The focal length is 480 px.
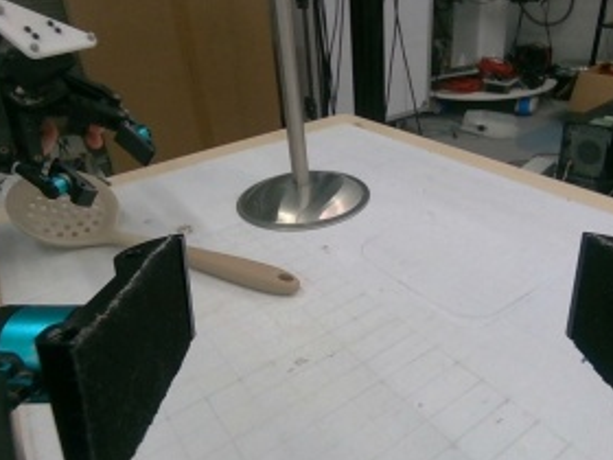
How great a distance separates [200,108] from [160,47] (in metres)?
0.282

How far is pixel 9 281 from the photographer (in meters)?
0.443

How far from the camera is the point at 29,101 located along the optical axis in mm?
383

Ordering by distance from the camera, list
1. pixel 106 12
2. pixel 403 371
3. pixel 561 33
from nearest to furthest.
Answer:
pixel 403 371
pixel 106 12
pixel 561 33

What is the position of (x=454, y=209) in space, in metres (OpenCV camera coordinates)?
(0.152, -0.021, 0.482)

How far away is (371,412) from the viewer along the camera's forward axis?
0.895 ft

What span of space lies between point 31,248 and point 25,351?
48.9cm

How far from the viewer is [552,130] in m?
2.719

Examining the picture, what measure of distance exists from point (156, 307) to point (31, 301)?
0.390 m

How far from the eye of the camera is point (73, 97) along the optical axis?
0.414 metres

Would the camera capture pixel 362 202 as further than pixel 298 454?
Yes

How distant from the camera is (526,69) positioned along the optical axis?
321.0 cm

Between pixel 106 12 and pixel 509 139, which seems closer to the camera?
pixel 106 12

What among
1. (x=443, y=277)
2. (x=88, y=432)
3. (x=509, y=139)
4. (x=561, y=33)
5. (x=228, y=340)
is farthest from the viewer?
(x=561, y=33)

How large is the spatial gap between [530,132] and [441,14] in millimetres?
1118

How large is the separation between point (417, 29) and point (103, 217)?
2.355m

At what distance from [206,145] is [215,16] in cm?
53.5

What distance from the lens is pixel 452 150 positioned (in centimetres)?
63.1

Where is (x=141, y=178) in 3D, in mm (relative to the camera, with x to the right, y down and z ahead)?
(-217, -67, 640)

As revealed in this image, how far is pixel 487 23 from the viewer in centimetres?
311.9

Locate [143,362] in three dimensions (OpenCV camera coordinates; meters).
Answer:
(-0.026, 0.021, 0.078)

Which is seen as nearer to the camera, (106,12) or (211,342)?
(211,342)

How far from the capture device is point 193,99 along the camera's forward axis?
2054mm
